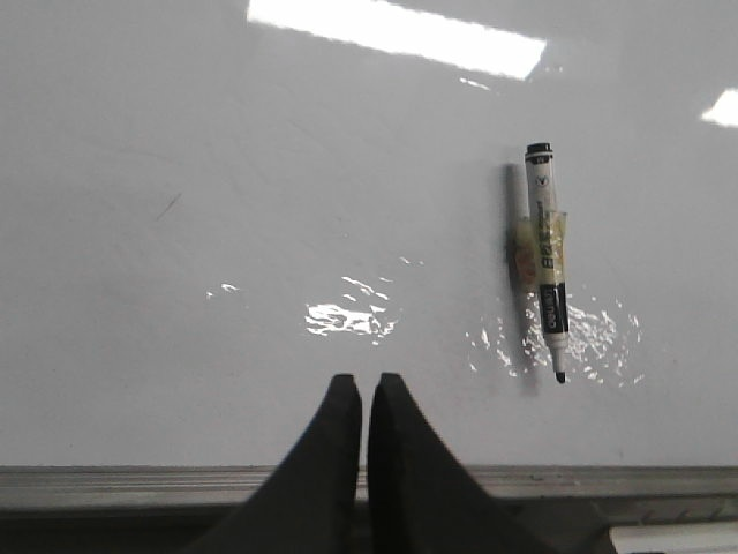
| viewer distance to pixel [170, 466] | 28.0 centimetres |
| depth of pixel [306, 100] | 29.7 centimetres |
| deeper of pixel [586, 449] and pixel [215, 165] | Pixel [586, 449] |
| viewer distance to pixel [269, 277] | 29.1 centimetres |
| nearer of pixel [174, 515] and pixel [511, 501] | Pixel [174, 515] |
